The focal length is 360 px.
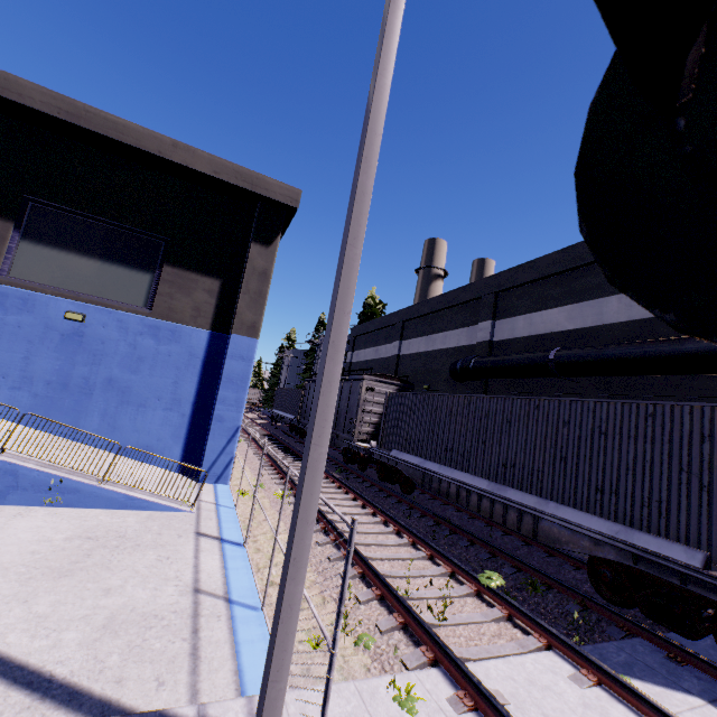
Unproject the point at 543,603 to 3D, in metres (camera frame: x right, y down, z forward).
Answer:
(3.68, 4.86, 7.12)

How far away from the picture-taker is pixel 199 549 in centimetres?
696

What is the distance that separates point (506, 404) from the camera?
10008mm

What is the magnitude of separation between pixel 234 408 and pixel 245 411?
48319 millimetres

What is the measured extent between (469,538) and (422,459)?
3.25 m

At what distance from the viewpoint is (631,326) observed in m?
12.0

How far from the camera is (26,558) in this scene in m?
5.66

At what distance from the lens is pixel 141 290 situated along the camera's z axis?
39.1 ft

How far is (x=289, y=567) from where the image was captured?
3.12m

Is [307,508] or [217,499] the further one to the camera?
[217,499]

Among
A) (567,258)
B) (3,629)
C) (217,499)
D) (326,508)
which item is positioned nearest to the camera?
(3,629)

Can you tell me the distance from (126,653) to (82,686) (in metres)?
0.53

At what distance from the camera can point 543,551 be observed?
9992 millimetres

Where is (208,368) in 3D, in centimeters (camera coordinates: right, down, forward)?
(-521, 33, 1248)

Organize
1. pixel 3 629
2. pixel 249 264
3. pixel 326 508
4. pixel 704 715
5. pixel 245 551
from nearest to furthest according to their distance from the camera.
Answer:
1. pixel 3 629
2. pixel 704 715
3. pixel 245 551
4. pixel 326 508
5. pixel 249 264

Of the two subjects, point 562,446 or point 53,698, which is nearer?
point 53,698

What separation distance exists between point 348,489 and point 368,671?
876cm

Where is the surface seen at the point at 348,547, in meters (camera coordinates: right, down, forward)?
(-0.09, 1.70, 3.22)

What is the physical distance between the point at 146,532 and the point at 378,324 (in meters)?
24.1

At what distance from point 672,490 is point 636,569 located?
159 centimetres

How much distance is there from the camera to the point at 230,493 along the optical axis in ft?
36.3

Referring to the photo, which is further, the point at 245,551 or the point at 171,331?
the point at 171,331

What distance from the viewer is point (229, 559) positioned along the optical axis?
6746 millimetres
